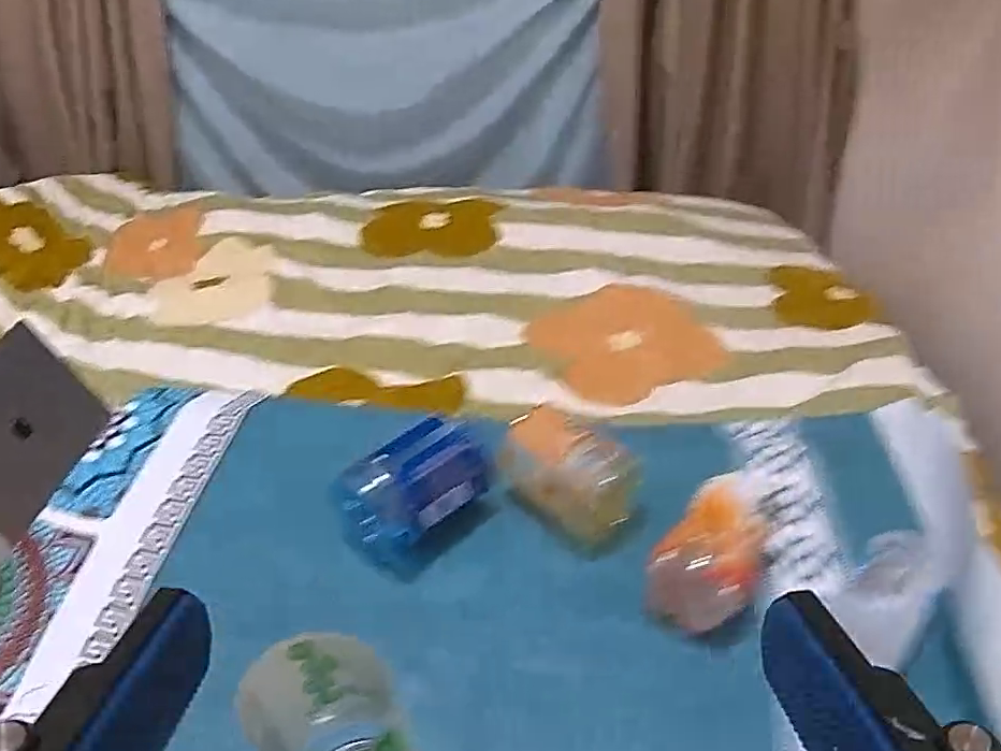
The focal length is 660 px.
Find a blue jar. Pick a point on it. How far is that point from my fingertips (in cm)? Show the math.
Where the fingertips would meet: pixel (486, 592), depth ≈ 12.9 cm
Blue jar: pixel (426, 474), depth ≈ 38.7 cm
Forward = object depth - fingertip depth = 38.7 - 12.9 = 25.8 cm
Right of the fingertips ≈ -3.3 cm
Down from the fingertips ≈ 0.1 cm
Distance = √(forward² + right² + down²) = √(25.8² + (-3.3)² + 0.1²) = 26.0 cm
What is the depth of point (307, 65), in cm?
142.2
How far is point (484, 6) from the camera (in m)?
1.342
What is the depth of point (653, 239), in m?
1.149
